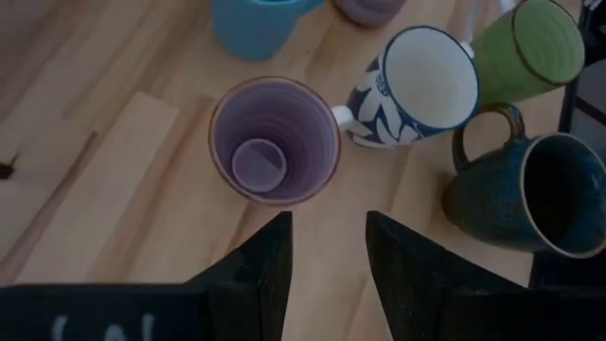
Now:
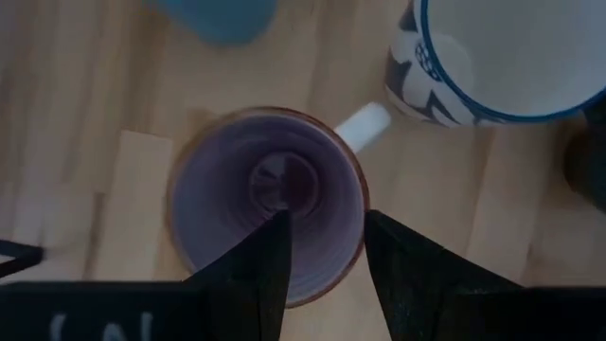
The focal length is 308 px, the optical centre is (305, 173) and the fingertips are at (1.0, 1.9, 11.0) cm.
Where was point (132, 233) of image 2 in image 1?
[112, 175]
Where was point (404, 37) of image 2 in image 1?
[369, 75]
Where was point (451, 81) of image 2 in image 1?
[393, 97]
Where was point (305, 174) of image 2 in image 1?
[277, 163]
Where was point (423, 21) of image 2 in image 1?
[383, 63]
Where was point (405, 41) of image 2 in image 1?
[369, 76]
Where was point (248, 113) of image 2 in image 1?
[268, 78]
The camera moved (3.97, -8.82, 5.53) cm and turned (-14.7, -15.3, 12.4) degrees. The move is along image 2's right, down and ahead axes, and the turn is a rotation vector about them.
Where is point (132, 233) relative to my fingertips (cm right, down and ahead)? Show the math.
Match in image 1: (112, 175)
Lens distortion: small
With the camera's turn undone = (112, 175) rotated by (14.7, 15.3, -12.4) degrees = (206, 129)
Parallax in y = 129 - 233 = -104 px
Pixels from centre = 129 - 173 = -44 px
Depth = (focal length * move down - pixels from centre * move ahead) / parallax = (308 * (-8.82) - (-44) * 5.53) / (-104) = (-2716.56 - (-243.32)) / (-104) = -2473.24 / (-104) = 23.8 cm
Right of the camera = (x - centre x) * depth / focal length = (132 - 305) * 23.8 / 308 = -13.4 cm
Down from the camera = (y - centre y) * depth / focal length = (233 - 173) * 23.8 / 308 = 4.6 cm
From the fingertips = (right, down, depth) - fingertips = (-13.4, 4.6, 23.8) - (1.0, 1.9, 11.0) = (-14.4, 2.7, 12.8) cm
Between the fingers? no
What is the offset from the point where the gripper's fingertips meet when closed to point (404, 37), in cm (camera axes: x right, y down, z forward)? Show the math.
Match in image 1: (369, 75)
Lens distortion: small
With the camera's turn undone = (369, 75) rotated by (14.7, 15.3, -12.4) degrees = (439, -63)
Parallax in y = -63 - 37 = -100 px
Pixels from centre = -63 - 173 = -236 px
Depth = (focal length * move down - pixels from centre * move ahead) / parallax = (308 * (-8.82) - (-236) * 5.53) / (-100) = (-2716.56 - (-1305.08)) / (-100) = -1411.48 / (-100) = 14.1 cm
Right of the camera = (x - centre x) * depth / focal length = (404 - 305) * 14.1 / 308 = 4.5 cm
Down from the camera = (y - centre y) * depth / focal length = (37 - 173) * 14.1 / 308 = -6.2 cm
From the fingertips = (right, down, depth) - fingertips = (4.5, -6.2, 14.1) - (1.0, 1.9, 11.0) = (3.5, -8.1, 3.1) cm
Between the fingers? no
